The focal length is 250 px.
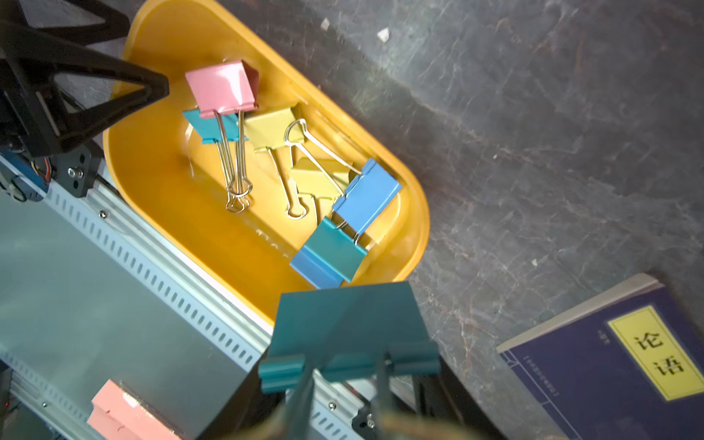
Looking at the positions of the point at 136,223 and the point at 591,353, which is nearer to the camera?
the point at 591,353

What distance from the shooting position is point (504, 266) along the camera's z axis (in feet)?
0.73

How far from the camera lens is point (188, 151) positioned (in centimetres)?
25.5

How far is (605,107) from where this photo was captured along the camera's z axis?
0.18 meters

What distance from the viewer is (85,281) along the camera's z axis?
1.137ft

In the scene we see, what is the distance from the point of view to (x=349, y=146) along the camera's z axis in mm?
220

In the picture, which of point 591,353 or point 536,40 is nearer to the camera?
point 536,40

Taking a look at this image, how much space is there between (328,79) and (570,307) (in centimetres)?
28.6

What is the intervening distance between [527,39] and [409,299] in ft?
0.68

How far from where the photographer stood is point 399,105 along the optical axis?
0.21 metres

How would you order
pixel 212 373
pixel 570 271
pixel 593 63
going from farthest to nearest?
pixel 212 373 > pixel 570 271 > pixel 593 63

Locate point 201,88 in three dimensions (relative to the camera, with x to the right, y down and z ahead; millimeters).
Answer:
(-120, -98, 203)

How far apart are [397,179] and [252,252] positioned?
0.15m

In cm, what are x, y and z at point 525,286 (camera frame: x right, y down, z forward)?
(16.2, 6.0, 22.4)

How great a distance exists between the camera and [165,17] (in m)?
0.17

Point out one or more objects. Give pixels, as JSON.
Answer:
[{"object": "teal clip", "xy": [343, 323]}]

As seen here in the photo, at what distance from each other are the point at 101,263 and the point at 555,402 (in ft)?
1.81

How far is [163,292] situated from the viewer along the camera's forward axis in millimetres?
321
